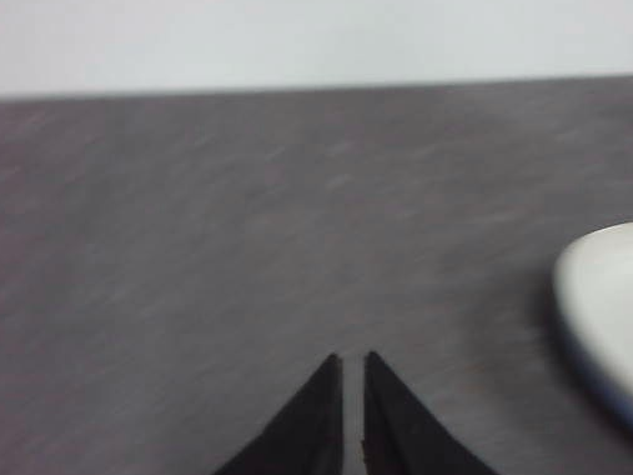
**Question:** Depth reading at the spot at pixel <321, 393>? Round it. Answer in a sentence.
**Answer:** The z-distance from the camera to the spot at pixel <321, 393> is 10cm.

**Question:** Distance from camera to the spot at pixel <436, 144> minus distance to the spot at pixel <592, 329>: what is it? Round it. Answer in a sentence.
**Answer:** How much farther the spot at pixel <436, 144> is than the spot at pixel <592, 329> from the camera: 28cm.

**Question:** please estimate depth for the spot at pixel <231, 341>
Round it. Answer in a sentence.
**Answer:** From where the picture was taken, the spot at pixel <231, 341> is about 34cm away.

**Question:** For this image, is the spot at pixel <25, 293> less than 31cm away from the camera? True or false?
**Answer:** False.

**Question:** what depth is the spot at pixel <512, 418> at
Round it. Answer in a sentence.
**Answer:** Along the camera's viewing axis, the spot at pixel <512, 418> is 29cm out.

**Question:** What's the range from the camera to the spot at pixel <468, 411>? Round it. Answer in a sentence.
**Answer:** The photo places the spot at pixel <468, 411> at a depth of 29cm.

